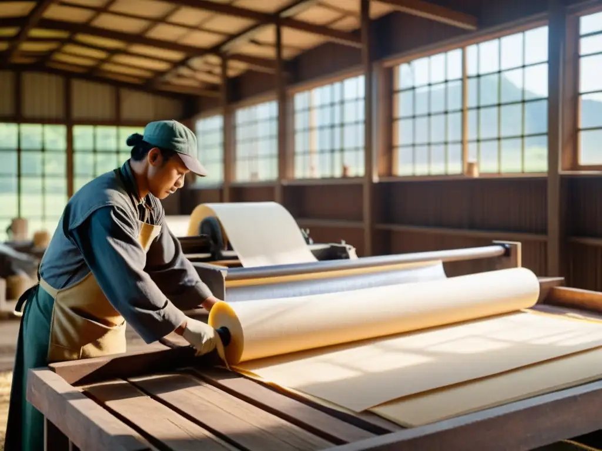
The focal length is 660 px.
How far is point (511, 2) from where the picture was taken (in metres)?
6.16

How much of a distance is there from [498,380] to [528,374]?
11 centimetres

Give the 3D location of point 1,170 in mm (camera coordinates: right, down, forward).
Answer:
(-5720, -1061, 12633)

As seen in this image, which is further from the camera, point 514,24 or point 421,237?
point 421,237

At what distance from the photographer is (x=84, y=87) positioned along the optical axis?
13.1 meters

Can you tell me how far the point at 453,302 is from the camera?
2428mm

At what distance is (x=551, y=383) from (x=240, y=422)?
816 millimetres

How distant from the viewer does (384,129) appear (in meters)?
7.78

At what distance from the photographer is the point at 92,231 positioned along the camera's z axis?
1.67m

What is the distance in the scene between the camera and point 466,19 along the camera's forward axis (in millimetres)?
6406

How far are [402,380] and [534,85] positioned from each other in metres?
4.99

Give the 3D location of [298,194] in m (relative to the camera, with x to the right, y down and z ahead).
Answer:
(-0.04, -0.44, 9.43)

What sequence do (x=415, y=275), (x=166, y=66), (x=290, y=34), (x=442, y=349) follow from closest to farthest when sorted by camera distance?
(x=442, y=349) → (x=415, y=275) → (x=290, y=34) → (x=166, y=66)

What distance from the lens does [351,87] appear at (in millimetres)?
8562

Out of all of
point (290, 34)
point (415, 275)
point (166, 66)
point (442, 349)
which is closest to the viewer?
point (442, 349)

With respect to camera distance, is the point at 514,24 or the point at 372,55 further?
the point at 372,55

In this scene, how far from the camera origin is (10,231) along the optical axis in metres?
10.9

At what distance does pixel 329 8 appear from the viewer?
7.75 m

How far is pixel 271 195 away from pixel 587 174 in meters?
5.60

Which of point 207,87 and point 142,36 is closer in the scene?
point 142,36

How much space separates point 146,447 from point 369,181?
6672 mm

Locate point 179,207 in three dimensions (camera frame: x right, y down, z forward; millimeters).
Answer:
(-2570, -378, 13938)

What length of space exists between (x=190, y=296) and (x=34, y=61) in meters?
11.9
